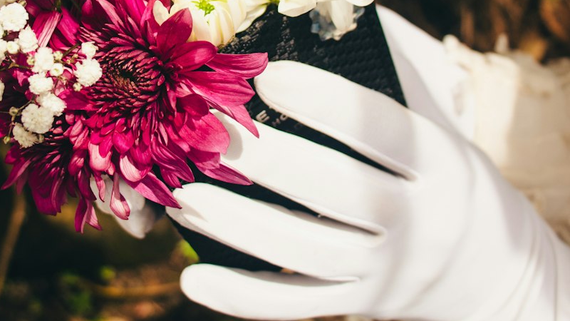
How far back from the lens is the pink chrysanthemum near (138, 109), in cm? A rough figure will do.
28 centimeters from the camera.

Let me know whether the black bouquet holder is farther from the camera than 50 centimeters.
No.

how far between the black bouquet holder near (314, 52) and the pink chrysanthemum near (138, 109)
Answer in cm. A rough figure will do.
That's roughly 8 centimeters.

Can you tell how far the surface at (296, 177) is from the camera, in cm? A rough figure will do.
It's 32 centimeters away.

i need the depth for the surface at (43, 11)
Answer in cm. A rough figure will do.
It's roughly 29 centimeters from the lens.

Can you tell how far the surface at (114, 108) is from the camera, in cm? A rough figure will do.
Approximately 28 centimeters.

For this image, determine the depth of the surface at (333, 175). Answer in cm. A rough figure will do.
The camera is 32 centimeters from the surface at (333, 175).

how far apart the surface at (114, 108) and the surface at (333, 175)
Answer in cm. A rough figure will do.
My estimate is 10 centimeters.

